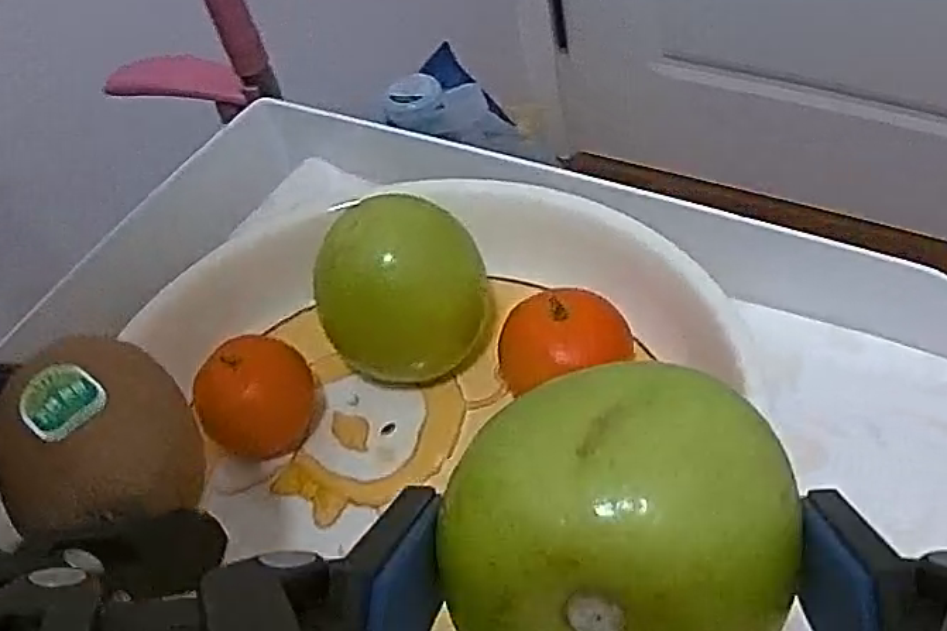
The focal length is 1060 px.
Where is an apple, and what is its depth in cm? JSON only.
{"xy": [618, 542], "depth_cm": 11.7}
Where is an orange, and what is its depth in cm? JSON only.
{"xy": [250, 390], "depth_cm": 28.9}
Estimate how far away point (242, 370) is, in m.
0.291
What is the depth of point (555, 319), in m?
0.299
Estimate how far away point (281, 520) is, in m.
0.290
